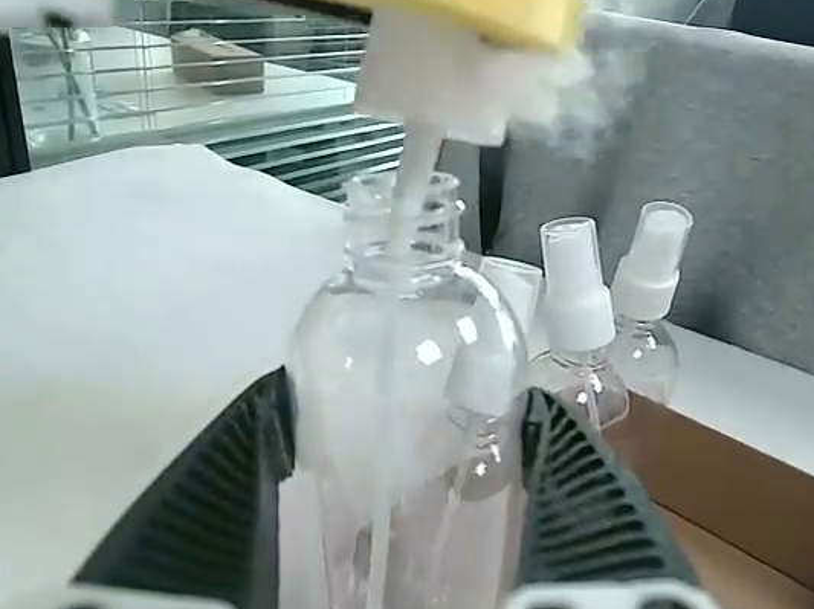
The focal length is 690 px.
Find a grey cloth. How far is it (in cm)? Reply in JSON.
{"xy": [764, 135], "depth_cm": 39.9}
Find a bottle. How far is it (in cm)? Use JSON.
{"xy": [574, 371], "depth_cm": 25.5}
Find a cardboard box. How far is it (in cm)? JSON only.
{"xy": [788, 548], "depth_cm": 27.9}
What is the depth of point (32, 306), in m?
0.415
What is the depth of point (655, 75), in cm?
42.2
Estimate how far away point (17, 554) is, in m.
0.263
